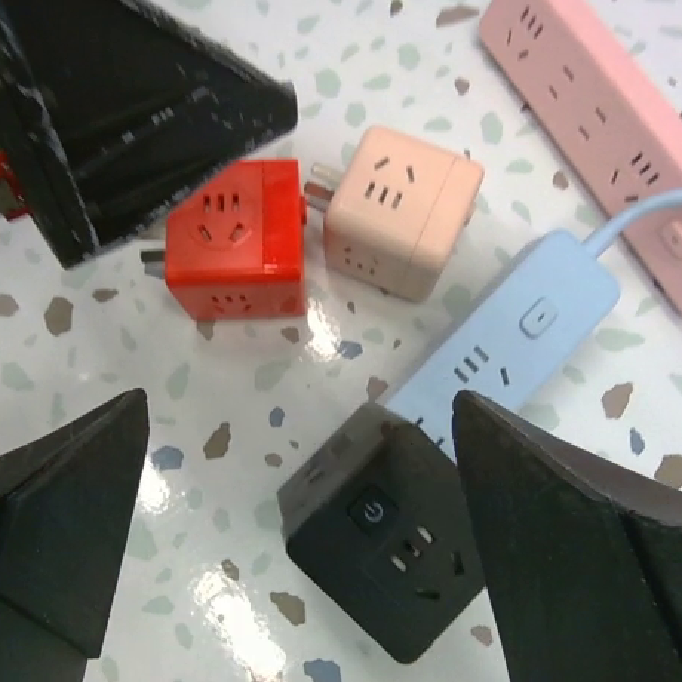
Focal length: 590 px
**How big is the sideways gap from the hand to the black cube adapter, and which way?
(A) left 3.5cm
(B) right 3.5cm**
B

**So is the blue power strip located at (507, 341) left of the fingers, or right of them?
(A) right
(B) left**
A

**How far forward, along the gripper's axis, is the blue power strip from the tips of the jaws?
(A) 7.4cm
(B) 15.1cm**
A

